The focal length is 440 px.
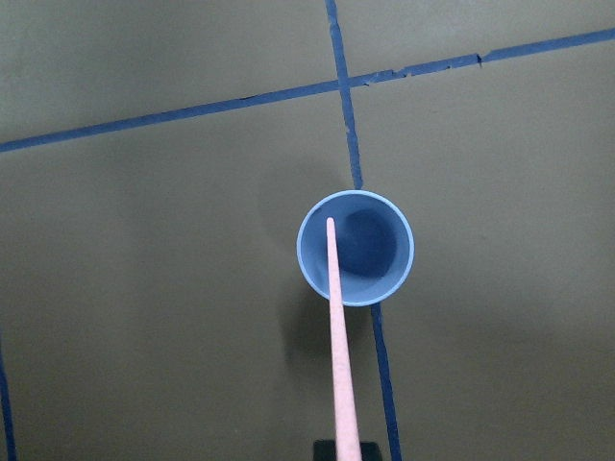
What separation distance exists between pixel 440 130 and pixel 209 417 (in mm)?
358

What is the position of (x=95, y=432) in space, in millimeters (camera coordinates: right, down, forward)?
(-220, 210, 457)

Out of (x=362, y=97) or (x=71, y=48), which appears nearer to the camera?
(x=362, y=97)

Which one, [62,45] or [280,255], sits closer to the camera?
[280,255]

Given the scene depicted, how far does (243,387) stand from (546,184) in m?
0.344

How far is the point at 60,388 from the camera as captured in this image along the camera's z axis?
18.23 inches

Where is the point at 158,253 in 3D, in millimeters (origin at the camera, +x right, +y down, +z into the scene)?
(-153, 24, 450)

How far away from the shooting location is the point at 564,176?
1.317 feet

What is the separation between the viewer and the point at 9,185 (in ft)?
1.551

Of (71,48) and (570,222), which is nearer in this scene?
(570,222)

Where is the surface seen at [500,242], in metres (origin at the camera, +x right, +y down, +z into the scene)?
(0.176, 0.012, 0.408)

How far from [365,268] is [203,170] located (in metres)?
0.188

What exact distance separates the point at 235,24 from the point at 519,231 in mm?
338

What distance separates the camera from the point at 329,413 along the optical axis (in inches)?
16.81

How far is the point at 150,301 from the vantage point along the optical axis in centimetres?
45.1

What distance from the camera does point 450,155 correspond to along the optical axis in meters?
0.414

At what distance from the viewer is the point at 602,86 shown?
0.398 metres

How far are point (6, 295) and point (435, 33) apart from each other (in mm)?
513

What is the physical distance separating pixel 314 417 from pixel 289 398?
0.098 ft

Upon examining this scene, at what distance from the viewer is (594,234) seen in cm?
39.8

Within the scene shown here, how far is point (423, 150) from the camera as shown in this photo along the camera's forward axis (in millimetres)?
418
